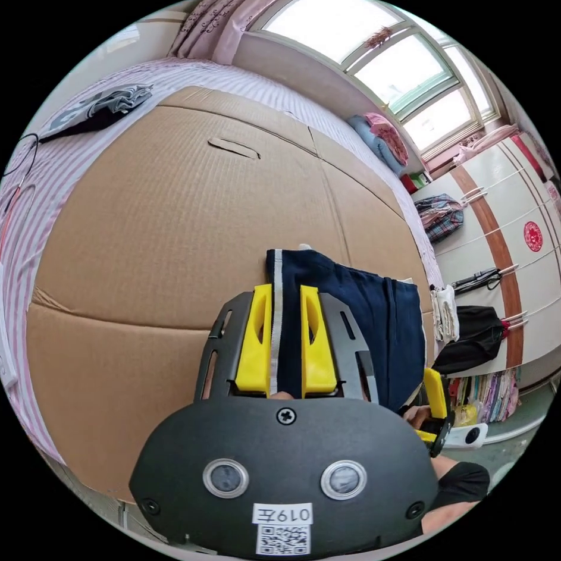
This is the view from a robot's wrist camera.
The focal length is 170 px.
Question: Which object, pixel (380,198) or pixel (168,194), has more distance to the camera?
A. pixel (168,194)
B. pixel (380,198)
Answer: B. pixel (380,198)

Question: Give me the depth of pixel (159,183).
A. 120 mm
B. 263 mm
C. 178 mm
D. 81 mm
Answer: B. 263 mm

Question: Which of these is closer to the viewer: pixel (389,190) or pixel (190,177)?
A. pixel (190,177)
B. pixel (389,190)
Answer: A. pixel (190,177)

Question: Tell me how far into the scene pixel (278,174) sits, measured from the camera.
A. 457 mm
B. 276 mm
Answer: A. 457 mm

